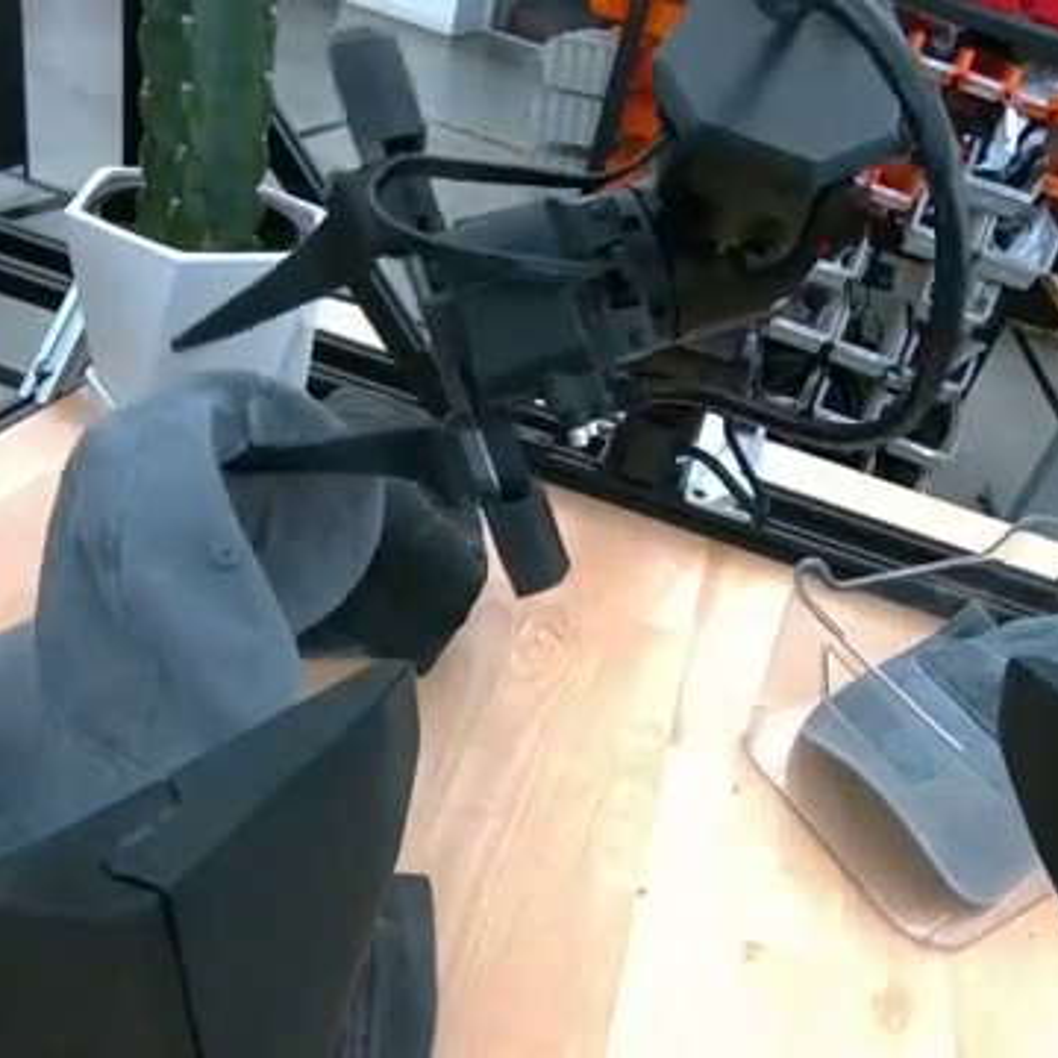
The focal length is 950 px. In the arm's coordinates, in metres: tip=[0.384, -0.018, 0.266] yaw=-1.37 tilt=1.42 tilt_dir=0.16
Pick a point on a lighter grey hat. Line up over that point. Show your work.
Lighter grey hat: at (183, 589)
Going straight down, the gripper lands: below the picture
Gap right in the picture ≈ -0.110 m
Gap up in the picture ≈ 0.152 m
Picture right, in the arm's axes = (cos(yaw), sin(yaw)) = (cos(-1.37), sin(-1.37)) = (0.199, -0.980)
Picture up, in the arm's axes = (-sin(yaw), cos(yaw)) = (0.980, 0.199)
Move = gap right × picture right + gap up × picture up = -0.110 × (0.199, -0.980) + 0.152 × (0.980, 0.199) = (0.127, 0.138) m
Goal = tip + move = (0.384, -0.018) + (0.127, 0.138) = (0.511, 0.120) m
Length of the move = √(0.127² + 0.138²) = 0.188 m
Lined up to begin with (within 0.02 m)? 0.188 ≥ 0.02, so no
